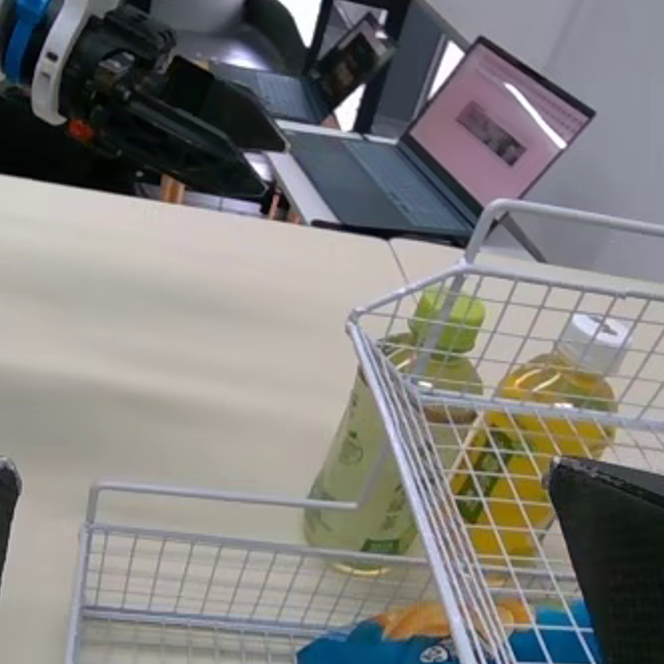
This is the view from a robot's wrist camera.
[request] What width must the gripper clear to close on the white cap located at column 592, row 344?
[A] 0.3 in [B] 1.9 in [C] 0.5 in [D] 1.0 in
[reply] D
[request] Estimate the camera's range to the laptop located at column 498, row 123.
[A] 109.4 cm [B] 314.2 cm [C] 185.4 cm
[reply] A
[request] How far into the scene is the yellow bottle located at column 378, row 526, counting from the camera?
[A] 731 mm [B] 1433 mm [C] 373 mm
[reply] C
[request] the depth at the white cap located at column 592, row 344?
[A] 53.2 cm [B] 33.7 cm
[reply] B
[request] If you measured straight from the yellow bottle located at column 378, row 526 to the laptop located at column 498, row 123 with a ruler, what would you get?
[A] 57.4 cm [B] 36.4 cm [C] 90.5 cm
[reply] C
